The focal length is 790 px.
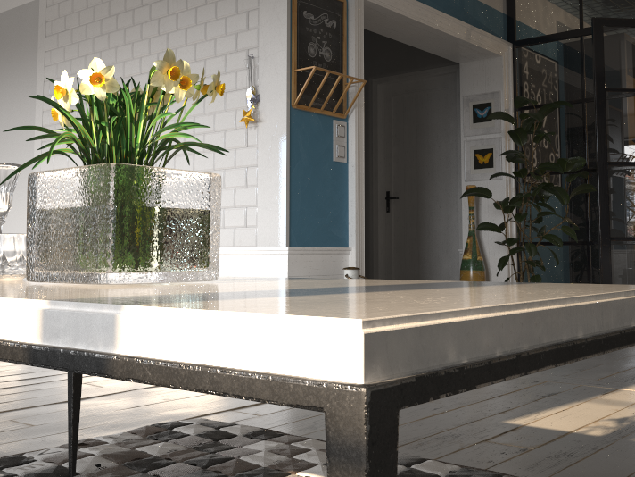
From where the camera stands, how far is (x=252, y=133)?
4.71m

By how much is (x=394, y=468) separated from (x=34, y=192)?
89 centimetres

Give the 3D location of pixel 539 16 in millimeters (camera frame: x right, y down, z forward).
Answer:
(1878, -1875, 6495)

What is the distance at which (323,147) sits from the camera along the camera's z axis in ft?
15.7

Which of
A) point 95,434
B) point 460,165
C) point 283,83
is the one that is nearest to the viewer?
point 95,434

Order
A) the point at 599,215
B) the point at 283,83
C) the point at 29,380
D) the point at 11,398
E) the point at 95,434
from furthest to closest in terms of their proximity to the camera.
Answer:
the point at 599,215, the point at 283,83, the point at 29,380, the point at 11,398, the point at 95,434

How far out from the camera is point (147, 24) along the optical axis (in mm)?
5401

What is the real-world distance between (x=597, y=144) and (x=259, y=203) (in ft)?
8.73

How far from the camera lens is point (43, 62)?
6.26 m

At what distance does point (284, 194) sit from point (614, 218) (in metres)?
2.64

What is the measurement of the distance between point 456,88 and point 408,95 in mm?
543

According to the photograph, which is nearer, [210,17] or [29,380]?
[29,380]

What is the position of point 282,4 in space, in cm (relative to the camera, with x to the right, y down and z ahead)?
(-21, -138, 457)

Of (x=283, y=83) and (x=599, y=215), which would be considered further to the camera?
(x=599, y=215)

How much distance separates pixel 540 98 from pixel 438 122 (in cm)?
116

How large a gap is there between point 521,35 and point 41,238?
238 inches

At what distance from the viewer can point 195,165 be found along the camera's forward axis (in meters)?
5.04

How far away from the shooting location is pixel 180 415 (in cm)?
279

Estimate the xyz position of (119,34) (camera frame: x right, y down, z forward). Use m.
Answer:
(-1.42, -1.46, 5.61)

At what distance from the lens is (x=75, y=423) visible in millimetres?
1981

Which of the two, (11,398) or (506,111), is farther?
(506,111)

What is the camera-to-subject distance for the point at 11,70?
6.64 metres

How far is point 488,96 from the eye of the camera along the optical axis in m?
6.63
